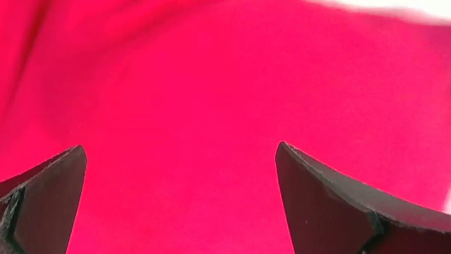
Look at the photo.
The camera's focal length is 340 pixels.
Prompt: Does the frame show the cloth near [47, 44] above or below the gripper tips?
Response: above

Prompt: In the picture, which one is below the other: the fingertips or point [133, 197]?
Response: point [133, 197]

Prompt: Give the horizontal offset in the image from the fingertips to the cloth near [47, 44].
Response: left: 10.8 centimetres

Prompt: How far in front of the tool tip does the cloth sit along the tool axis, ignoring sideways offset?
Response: 13.3 centimetres

